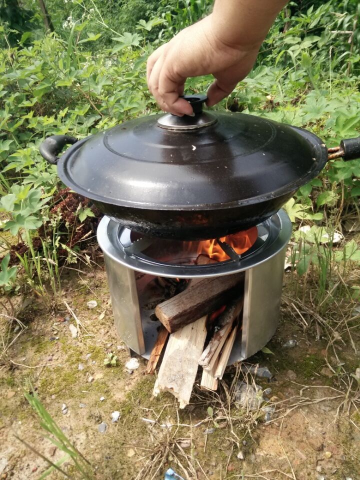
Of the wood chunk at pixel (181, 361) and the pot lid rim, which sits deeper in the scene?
The wood chunk.
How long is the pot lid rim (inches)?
About 11.3 inches.
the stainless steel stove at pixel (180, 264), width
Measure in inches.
About 9.5 inches.
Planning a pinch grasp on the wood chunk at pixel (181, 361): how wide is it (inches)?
About 1.9 inches.
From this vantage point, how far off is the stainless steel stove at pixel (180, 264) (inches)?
About 24.4 inches.
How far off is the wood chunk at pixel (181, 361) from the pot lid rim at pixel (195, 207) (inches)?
About 9.7 inches.
